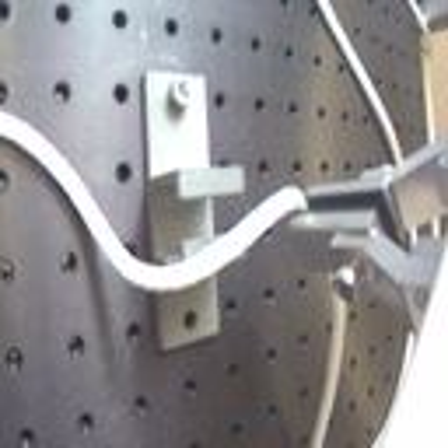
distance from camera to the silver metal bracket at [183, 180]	123 millimeters.
